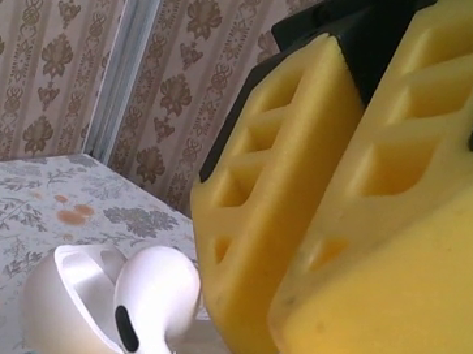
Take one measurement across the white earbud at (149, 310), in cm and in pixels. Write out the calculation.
True size ≈ 1.4 cm
Opposite edges: (115, 306), (194, 316)
Size in pixels = sqrt((194 - 115)^2 + (316 - 306)^2) = 80 px
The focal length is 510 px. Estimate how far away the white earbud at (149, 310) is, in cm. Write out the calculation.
Distance from the camera = focal length * true size / size in pixels = 510 * 1.4 / 80 = 8.9 cm
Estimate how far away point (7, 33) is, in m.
0.72
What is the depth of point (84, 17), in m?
0.81
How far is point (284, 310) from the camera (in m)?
0.07
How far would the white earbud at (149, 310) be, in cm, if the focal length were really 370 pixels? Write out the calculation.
Distance from the camera = focal length * true size / size in pixels = 370 * 1.4 / 80 = 6.5 cm
